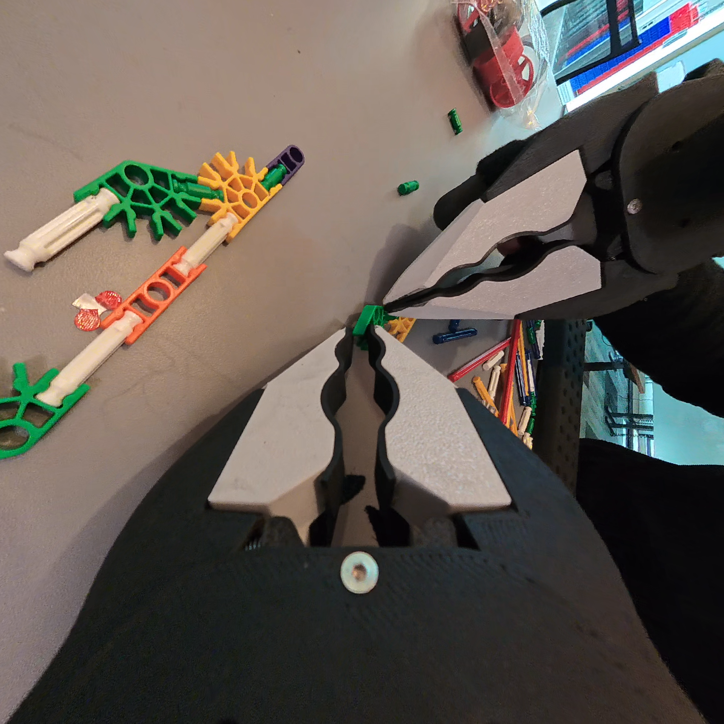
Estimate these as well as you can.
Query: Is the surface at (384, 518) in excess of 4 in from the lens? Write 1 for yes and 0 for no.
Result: 1
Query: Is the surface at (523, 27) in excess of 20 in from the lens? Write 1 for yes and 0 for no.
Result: 0
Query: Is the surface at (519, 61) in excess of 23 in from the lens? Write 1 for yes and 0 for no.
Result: 0
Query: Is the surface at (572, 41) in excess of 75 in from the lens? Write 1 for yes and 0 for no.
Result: 1
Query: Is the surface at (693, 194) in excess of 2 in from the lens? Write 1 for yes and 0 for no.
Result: 1
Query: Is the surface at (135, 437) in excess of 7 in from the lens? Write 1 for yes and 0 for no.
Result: 0
